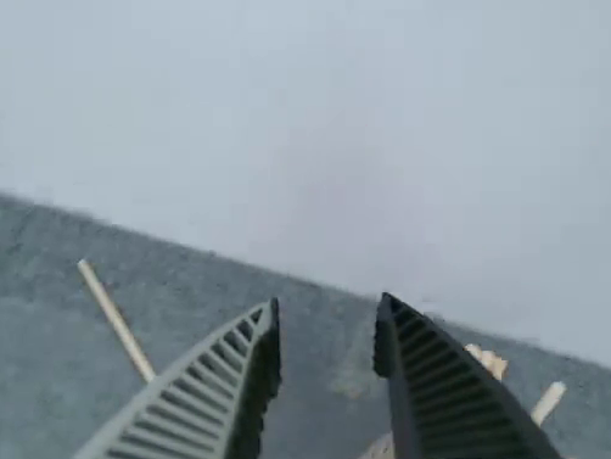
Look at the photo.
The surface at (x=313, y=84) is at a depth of 37.3 centimeters.
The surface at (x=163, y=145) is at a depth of 43.0 centimeters.
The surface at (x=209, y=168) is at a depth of 44.1 centimeters.
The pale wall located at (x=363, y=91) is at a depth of 37.0 centimeters.
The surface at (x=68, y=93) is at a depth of 40.4 centimeters.
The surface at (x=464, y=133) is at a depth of 38.1 centimeters.
